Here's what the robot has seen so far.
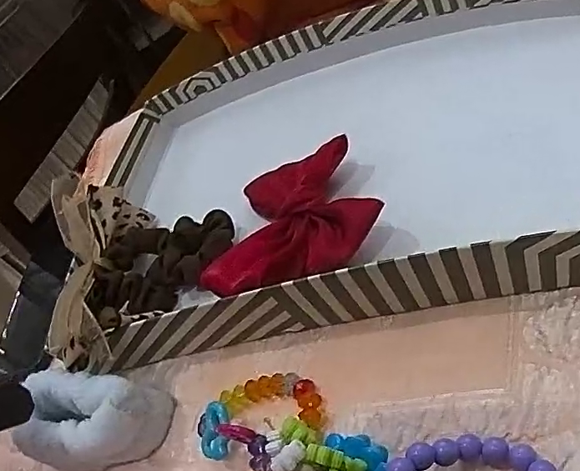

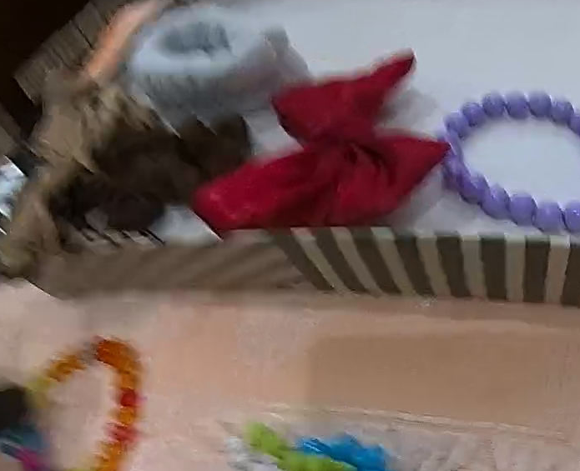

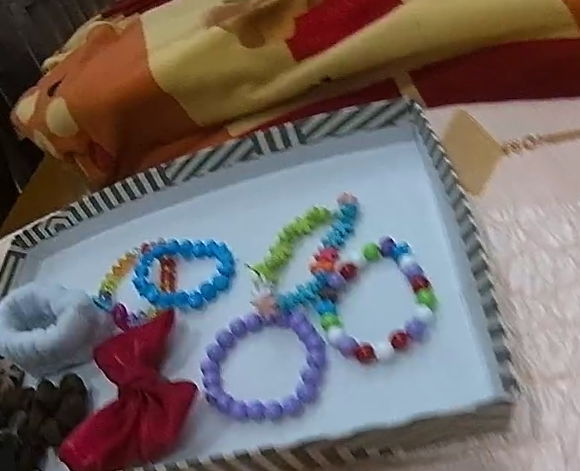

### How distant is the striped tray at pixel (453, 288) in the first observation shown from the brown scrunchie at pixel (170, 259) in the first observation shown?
14.7 cm

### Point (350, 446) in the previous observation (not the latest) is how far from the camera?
12.6 cm

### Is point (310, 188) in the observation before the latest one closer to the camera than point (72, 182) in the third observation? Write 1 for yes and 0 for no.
1

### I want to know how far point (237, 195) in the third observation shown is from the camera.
36.7 cm

